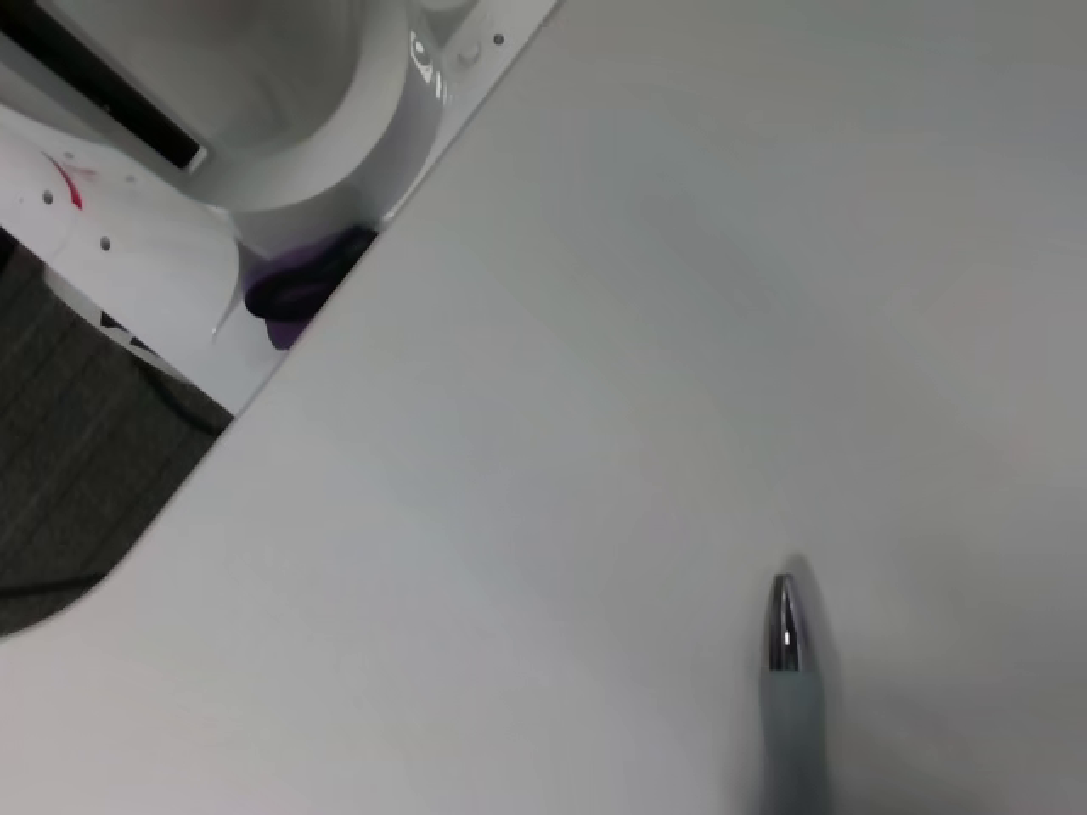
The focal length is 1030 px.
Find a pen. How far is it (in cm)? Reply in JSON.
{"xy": [787, 680], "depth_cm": 17.6}
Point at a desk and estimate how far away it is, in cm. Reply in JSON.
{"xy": [646, 304], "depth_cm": 19.6}
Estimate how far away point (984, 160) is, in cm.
19.3
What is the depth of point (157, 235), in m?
0.736
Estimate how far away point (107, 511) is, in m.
1.016
